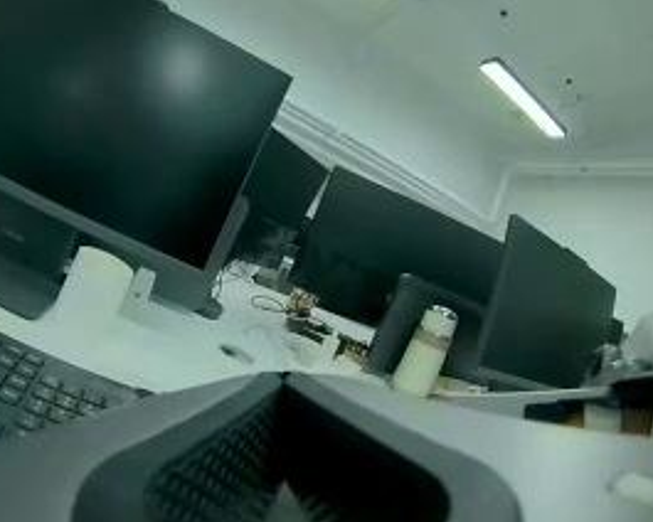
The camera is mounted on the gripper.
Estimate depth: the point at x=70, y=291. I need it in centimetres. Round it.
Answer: about 37cm
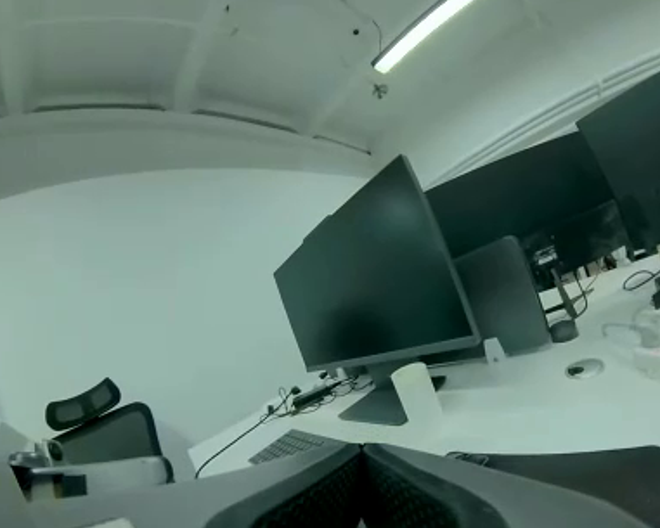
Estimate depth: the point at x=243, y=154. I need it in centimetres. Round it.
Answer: about 252cm
